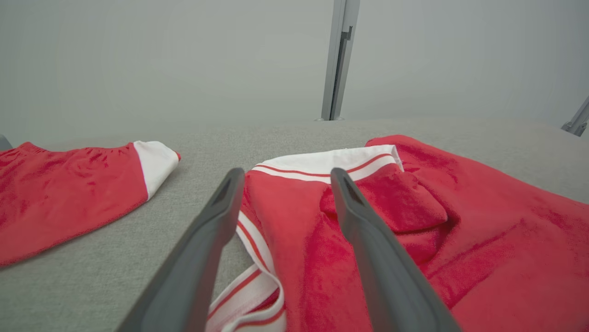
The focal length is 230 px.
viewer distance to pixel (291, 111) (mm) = 691
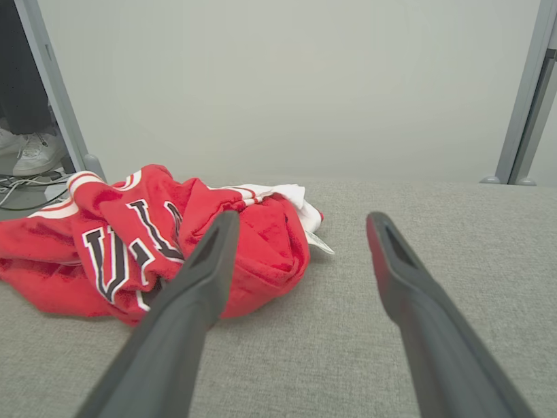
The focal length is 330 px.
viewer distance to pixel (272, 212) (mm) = 257
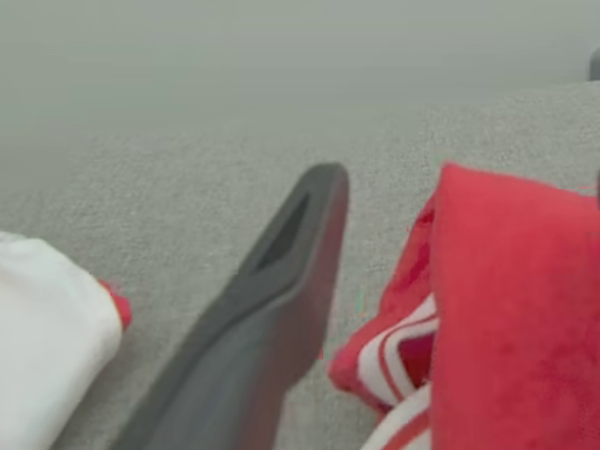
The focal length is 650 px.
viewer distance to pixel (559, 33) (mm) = 564
